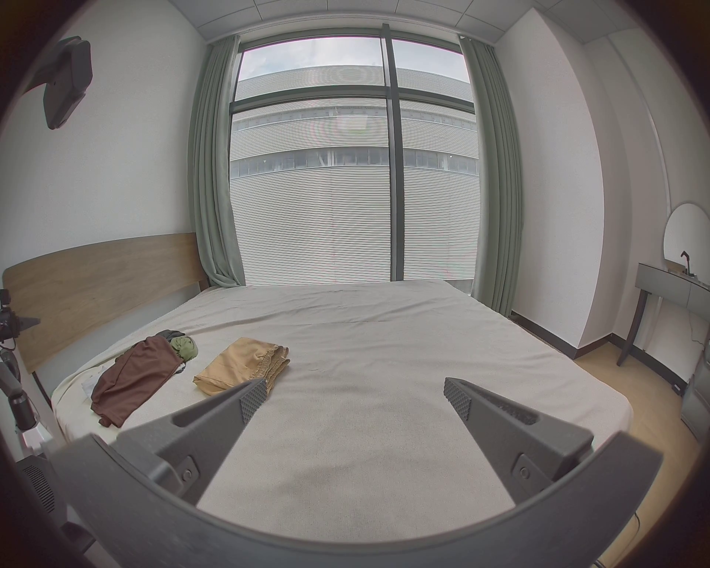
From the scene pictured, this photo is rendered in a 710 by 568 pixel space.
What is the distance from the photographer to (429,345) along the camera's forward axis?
624mm

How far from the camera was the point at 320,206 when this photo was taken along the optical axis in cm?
145.7

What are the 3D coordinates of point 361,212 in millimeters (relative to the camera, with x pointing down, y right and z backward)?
(-589, 53, -1500)

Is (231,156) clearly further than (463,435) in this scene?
Yes

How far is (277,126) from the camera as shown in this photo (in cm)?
124.7

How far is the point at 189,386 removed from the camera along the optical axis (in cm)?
41.1

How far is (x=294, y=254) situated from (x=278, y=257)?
0.459 feet

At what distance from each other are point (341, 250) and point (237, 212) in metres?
0.945

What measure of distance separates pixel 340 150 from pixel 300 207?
574 millimetres

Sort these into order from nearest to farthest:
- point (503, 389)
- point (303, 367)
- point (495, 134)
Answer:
point (503, 389), point (303, 367), point (495, 134)

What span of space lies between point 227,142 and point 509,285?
8.851 feet

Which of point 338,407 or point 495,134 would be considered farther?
point 495,134

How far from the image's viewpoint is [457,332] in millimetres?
686

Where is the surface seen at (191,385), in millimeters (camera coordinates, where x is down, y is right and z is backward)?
(298, -480, -414)

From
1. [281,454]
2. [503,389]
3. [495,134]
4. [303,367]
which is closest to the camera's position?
[281,454]

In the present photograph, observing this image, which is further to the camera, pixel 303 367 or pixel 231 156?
pixel 231 156

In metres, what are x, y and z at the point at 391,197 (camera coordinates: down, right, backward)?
(-0.701, 0.297, -1.451)

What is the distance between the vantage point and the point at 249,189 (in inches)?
53.34

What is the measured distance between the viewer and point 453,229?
1454 mm

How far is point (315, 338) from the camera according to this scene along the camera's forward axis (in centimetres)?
69.7

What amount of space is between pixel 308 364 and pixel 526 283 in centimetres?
184.4

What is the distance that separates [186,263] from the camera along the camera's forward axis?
114.3 centimetres

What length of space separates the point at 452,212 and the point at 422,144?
610mm
